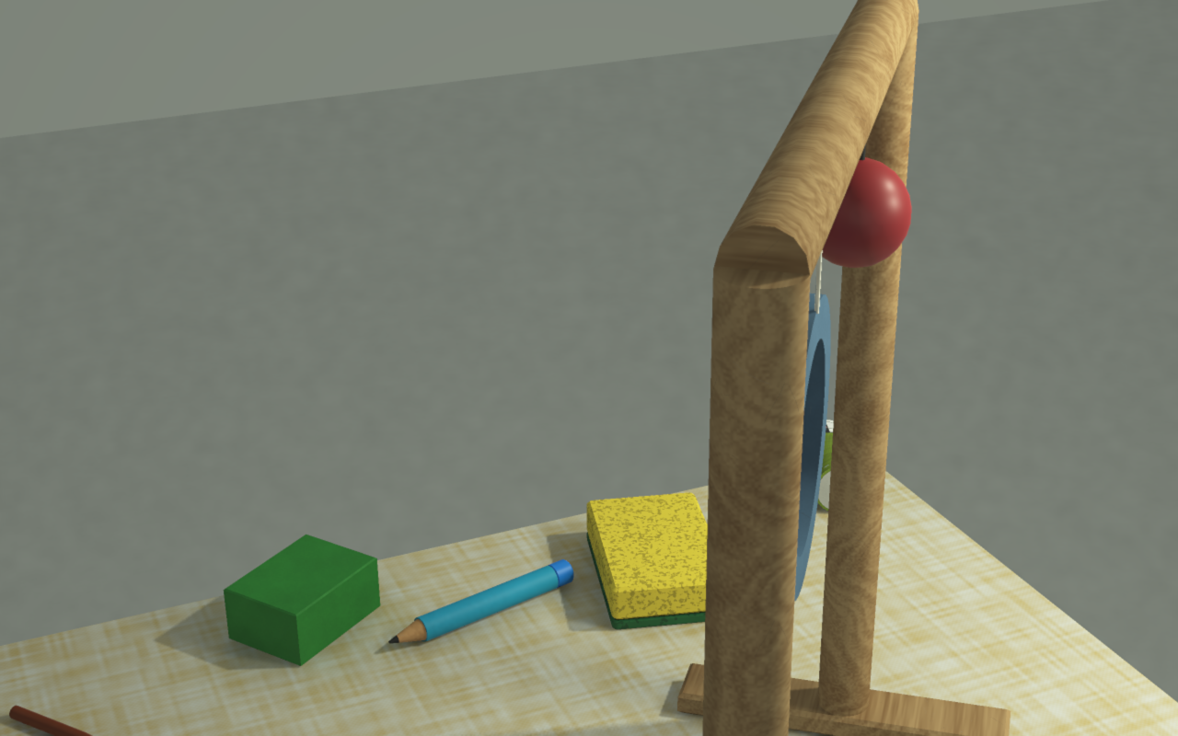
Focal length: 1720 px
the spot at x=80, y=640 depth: 921 millimetres
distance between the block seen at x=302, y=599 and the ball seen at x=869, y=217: 400 millimetres
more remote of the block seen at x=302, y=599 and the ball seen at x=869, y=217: the block
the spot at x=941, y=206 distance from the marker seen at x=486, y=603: 3558 millimetres
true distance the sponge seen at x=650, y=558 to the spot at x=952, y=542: 190 millimetres
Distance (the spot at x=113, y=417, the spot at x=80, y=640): 2451 millimetres
